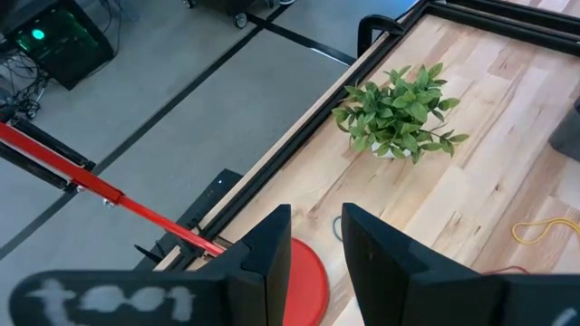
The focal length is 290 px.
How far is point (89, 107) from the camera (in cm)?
211.8
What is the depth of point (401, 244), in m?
0.073
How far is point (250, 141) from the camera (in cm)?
167.7
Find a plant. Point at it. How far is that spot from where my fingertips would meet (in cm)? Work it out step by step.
Where the fingertips would meet: pixel (318, 217), depth ~ 11.0 cm
Plant: pixel (381, 114), depth ~ 40.5 cm
Ahead = object depth - fingertip depth = 40.5 - 11.0 = 29.5 cm
Right of the fingertips ~ 11.4 cm
Down from the fingertips ~ -9.0 cm
Straight-line distance = sqrt(ahead**2 + right**2 + down**2) = sqrt(29.5**2 + 11.4**2 + (-9.0)**2) = 32.9 cm
